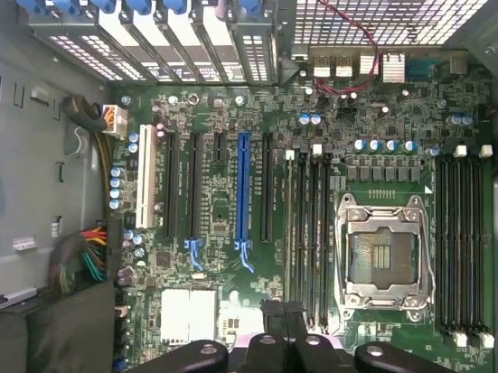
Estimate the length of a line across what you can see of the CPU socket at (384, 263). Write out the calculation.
Actual span: about 8.4 cm
Edge pixels: (384, 206), (384, 309)
Apparent span = 309 - 206 = 103 px
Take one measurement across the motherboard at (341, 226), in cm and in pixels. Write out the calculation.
Actual span: about 30.6 cm
Edge pixels: (126, 228), (491, 225)
Apparent span = sqrt((491 - 126)^2 + (228 - 225)^2) = 365 px
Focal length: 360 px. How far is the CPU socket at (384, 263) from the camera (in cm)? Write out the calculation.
Depth = focal length * actual span / apparent span = 360 * 8.4 / 103 = 29.4 cm
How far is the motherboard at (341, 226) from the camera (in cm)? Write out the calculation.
Depth = focal length * actual span / apparent span = 360 * 30.6 / 365 = 30.2 cm
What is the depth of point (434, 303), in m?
0.29
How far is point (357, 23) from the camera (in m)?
0.23
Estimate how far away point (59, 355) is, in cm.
21.3
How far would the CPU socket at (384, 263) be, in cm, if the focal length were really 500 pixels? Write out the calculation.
Depth = focal length * actual span / apparent span = 500 * 8.4 / 103 = 40.8 cm
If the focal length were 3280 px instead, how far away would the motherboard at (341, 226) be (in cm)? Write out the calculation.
Depth = focal length * actual span / apparent span = 3280 * 30.6 / 365 = 275.0 cm
